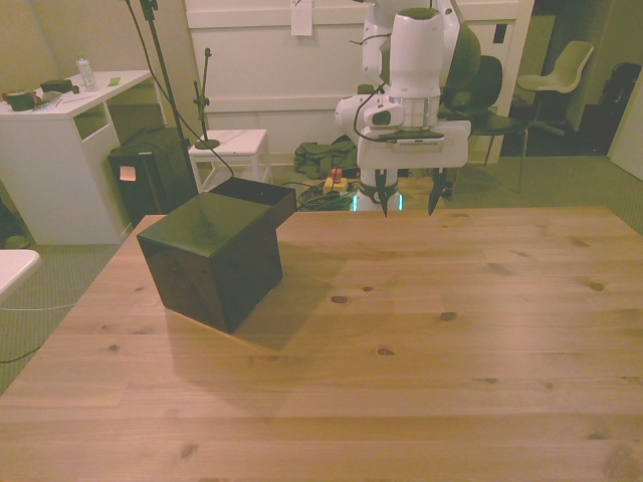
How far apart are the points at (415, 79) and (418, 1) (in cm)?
27.5
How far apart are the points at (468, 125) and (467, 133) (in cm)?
1.8
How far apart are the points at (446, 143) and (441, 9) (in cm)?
27.3
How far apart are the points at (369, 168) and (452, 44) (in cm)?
25.0
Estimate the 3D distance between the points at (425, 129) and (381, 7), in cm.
34.3
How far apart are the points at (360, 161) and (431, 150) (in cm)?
12.6
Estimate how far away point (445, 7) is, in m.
0.740
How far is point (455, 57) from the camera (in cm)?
67.9
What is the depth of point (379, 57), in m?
0.693
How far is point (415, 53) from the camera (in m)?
0.605
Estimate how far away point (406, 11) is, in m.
0.607
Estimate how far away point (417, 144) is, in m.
0.693
